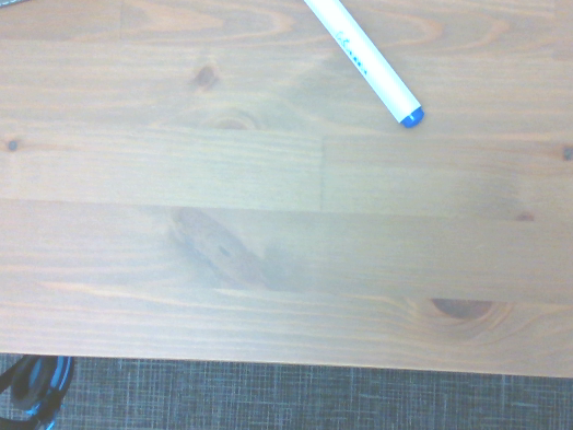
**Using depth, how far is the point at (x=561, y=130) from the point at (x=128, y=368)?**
930 mm

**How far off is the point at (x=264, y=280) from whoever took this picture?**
376 mm

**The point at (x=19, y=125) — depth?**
383 mm

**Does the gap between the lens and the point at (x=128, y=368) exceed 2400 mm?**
no

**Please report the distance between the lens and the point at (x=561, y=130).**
372 mm

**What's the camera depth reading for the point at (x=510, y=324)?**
370 mm

